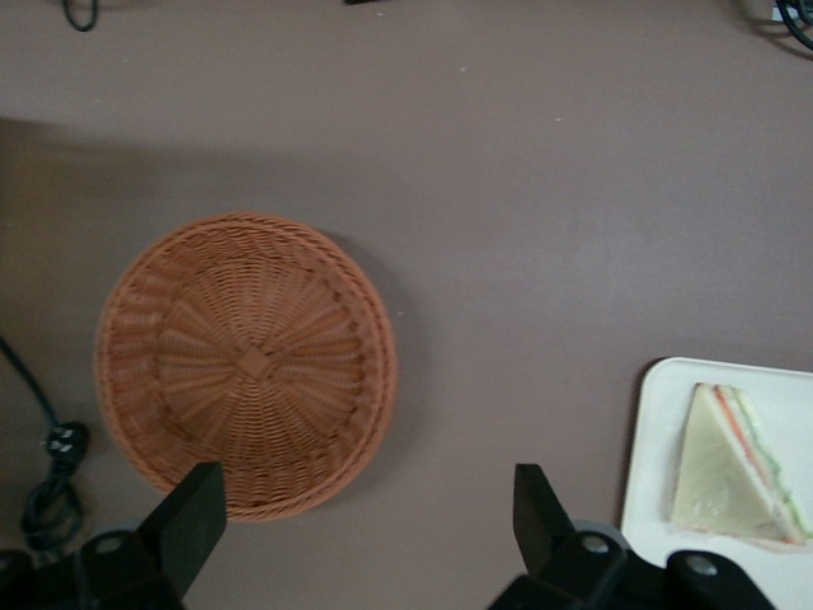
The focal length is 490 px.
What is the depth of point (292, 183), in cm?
50.8
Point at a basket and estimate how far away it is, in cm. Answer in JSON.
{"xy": [247, 346], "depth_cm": 50.5}
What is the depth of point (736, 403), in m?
0.48
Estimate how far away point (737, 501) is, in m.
0.49
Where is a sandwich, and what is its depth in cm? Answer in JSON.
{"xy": [732, 492], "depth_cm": 49.0}
